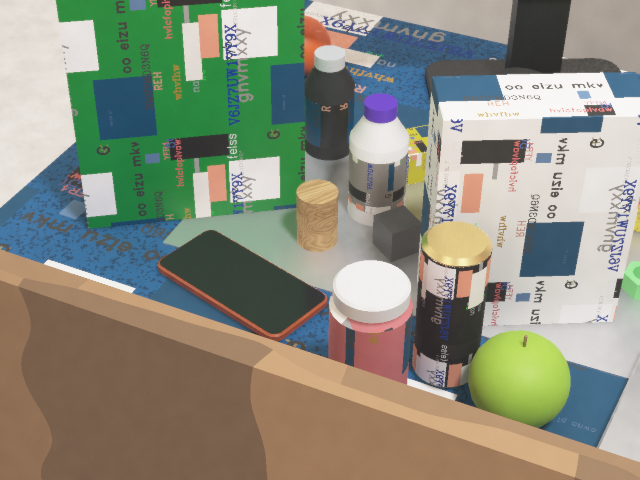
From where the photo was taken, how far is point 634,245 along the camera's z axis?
1097 millimetres

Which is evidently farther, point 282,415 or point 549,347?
point 549,347

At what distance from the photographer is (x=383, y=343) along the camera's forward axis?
842 mm

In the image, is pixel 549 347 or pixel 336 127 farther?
pixel 336 127

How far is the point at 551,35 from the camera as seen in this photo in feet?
4.08

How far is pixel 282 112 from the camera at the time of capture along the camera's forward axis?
106.8cm

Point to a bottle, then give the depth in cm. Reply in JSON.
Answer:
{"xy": [329, 105], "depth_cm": 116.1}

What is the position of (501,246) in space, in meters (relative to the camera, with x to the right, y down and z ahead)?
(0.146, 0.005, 0.955)

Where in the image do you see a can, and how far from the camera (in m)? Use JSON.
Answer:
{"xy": [450, 302], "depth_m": 0.892}

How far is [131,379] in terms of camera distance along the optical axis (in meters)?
0.59

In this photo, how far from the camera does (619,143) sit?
89.9 centimetres

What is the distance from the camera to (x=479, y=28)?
159.3 centimetres

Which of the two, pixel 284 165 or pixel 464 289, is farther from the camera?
pixel 284 165

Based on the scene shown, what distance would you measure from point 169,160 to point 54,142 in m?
1.74

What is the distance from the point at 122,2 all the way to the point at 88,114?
0.365ft

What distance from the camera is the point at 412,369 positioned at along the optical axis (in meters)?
0.97

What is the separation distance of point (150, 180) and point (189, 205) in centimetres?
4.7

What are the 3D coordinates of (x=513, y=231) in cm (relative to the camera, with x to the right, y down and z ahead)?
(15.4, -0.7, 94.6)

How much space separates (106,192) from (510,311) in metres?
0.38
